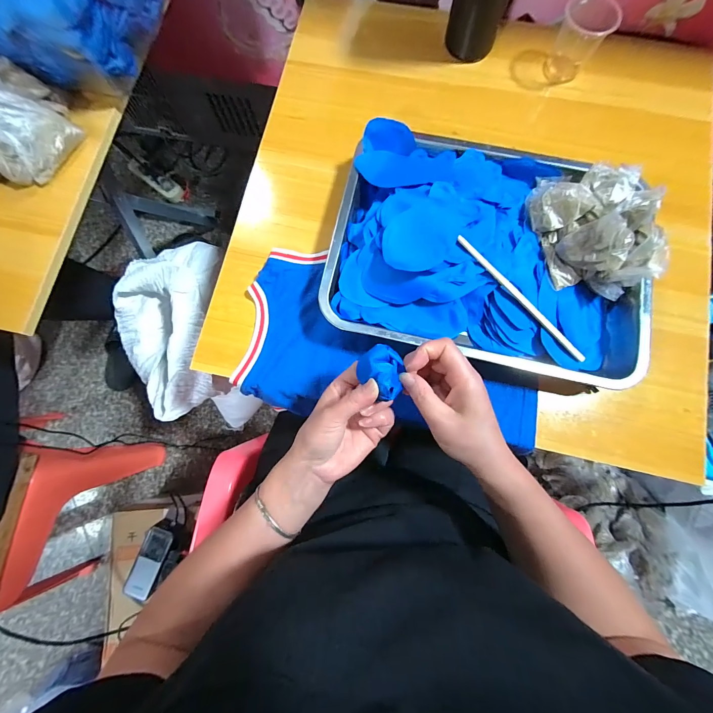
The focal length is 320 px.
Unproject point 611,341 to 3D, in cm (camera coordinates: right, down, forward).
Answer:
(30.0, -1.8, 37.2)

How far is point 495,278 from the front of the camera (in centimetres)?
35.5

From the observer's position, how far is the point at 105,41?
0.380 metres

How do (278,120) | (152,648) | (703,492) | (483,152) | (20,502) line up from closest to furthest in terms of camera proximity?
(152,648) < (483,152) < (278,120) < (20,502) < (703,492)

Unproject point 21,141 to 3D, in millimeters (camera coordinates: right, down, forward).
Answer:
(-421, -270, 397)

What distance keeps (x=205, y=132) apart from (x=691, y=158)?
52.71 inches

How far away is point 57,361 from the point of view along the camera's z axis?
0.948 metres

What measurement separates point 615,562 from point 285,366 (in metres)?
0.768

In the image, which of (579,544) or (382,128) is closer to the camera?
(579,544)

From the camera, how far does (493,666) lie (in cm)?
17.9

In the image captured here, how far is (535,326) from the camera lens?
36.1 cm

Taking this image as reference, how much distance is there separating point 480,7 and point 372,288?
1.475 feet

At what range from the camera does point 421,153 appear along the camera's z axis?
0.408 meters

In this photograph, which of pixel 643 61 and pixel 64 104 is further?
pixel 643 61

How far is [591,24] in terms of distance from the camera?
0.442 metres

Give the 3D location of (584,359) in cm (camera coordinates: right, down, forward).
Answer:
(26.5, 0.3, 36.7)

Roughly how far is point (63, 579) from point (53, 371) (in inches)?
22.30

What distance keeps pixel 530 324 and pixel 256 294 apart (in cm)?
32.7

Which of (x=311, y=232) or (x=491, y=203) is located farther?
(x=311, y=232)

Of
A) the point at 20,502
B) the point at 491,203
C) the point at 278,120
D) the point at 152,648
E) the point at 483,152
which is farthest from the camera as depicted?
the point at 20,502

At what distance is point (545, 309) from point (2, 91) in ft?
2.291

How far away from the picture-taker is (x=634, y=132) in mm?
487

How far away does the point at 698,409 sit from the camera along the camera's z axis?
1.242ft
